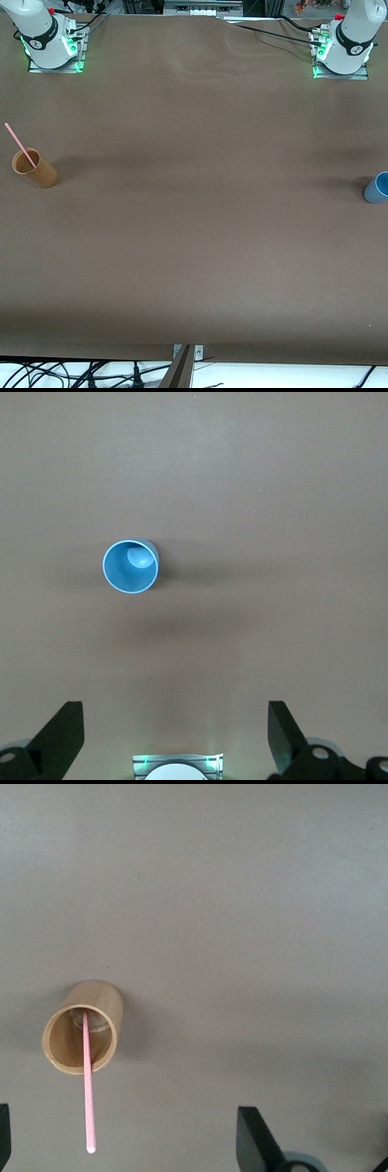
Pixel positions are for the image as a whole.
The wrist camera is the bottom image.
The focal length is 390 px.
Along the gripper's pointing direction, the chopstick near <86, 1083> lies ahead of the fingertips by nine inches.
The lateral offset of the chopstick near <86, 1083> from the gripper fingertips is two inches left.
